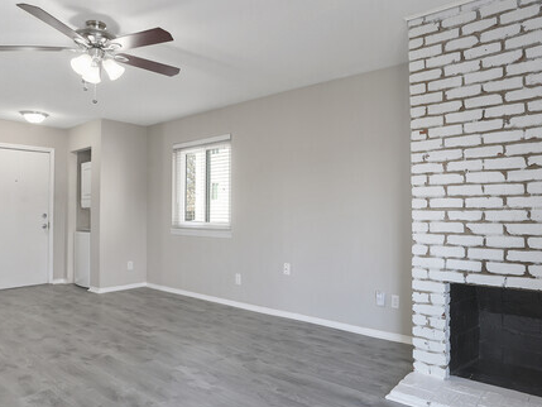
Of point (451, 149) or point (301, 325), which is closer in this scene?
point (451, 149)

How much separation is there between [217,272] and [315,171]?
195 cm

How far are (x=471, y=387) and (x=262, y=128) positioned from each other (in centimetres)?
330

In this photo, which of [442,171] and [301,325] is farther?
[301,325]

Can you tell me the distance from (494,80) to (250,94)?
2733mm

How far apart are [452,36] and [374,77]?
1.12 metres

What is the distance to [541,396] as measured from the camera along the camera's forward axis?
2267 millimetres

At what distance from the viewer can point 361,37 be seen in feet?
10.0

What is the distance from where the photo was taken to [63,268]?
6.55 m

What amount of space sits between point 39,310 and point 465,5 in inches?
204

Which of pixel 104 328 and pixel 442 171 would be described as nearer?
pixel 442 171

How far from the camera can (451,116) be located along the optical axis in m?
2.58

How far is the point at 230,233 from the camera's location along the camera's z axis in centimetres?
498

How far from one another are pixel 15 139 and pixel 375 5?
567 centimetres

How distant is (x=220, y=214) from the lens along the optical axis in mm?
5264

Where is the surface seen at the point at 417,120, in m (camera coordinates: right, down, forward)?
(1.03, -0.58, 2.74)

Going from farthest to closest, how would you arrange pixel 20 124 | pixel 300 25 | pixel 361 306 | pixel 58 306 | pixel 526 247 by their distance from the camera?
pixel 20 124, pixel 58 306, pixel 361 306, pixel 300 25, pixel 526 247

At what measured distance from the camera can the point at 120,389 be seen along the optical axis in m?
2.65

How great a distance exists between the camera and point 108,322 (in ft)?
13.9

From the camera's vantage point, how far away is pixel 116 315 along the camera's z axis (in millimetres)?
4535

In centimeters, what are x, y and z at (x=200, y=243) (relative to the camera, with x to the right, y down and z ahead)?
(-93, 53, 539)

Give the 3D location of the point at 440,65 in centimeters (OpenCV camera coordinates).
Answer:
(115, -94, 264)

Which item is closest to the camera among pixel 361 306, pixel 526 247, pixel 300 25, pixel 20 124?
pixel 526 247
